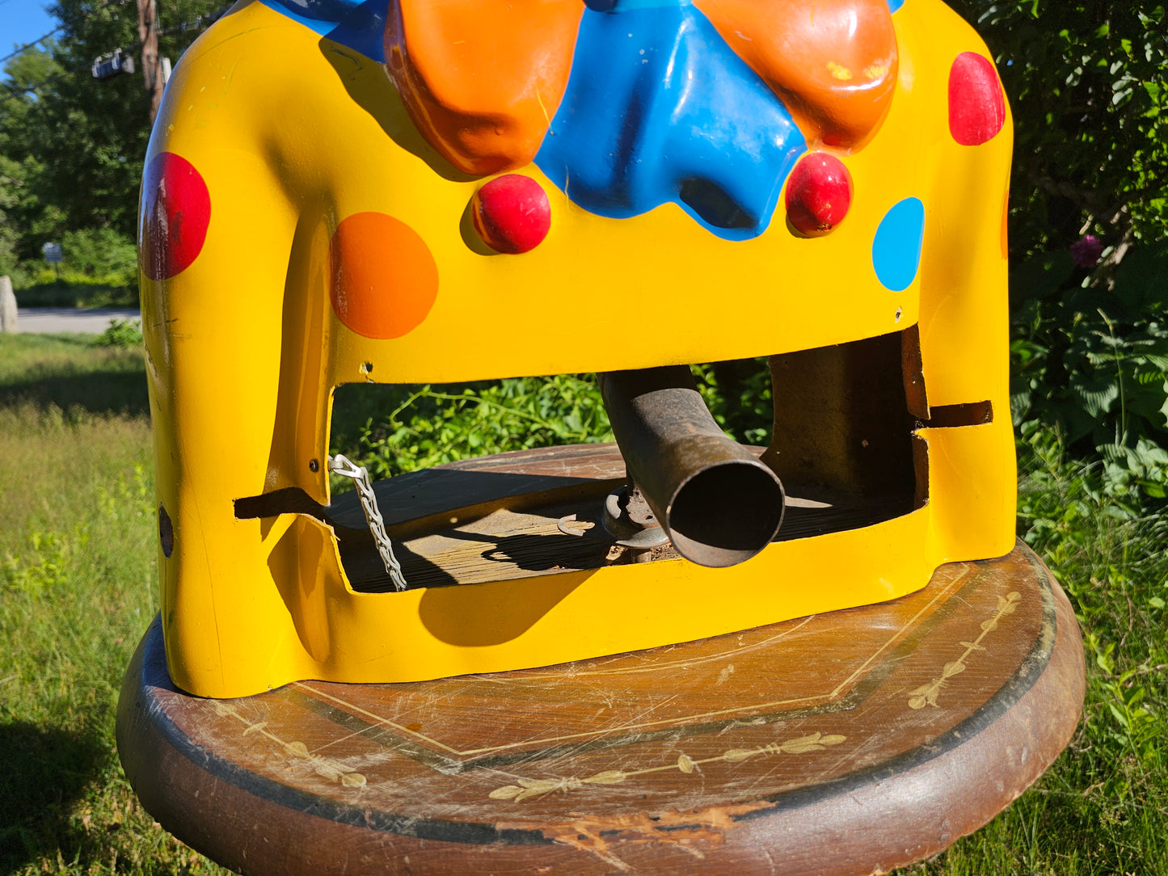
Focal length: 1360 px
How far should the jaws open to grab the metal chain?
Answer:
around 9 mm
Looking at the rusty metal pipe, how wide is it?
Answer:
around 50 mm
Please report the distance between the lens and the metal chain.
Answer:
around 768 mm
